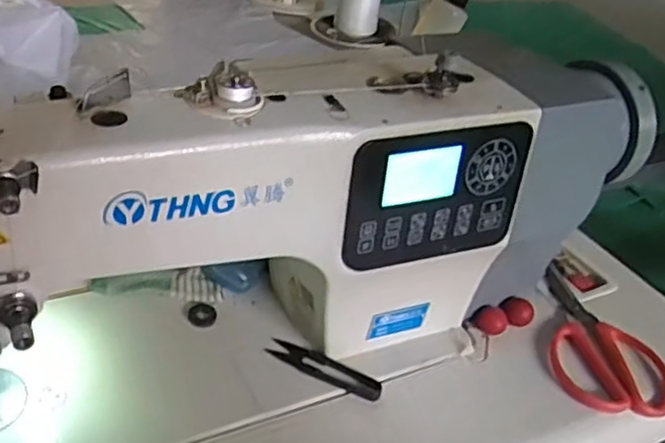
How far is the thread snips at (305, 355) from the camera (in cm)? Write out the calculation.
Edge pixels: (265, 348), (378, 399)
Actual size ~ 10.2 cm
Apparent size = sqrt((378 - 265)**2 + (399 - 348)**2) = 124 px
Focal length ~ 670 px
Distance from the camera = focal length * actual size / apparent size = 670 * 10.2 / 124 = 55.1 cm
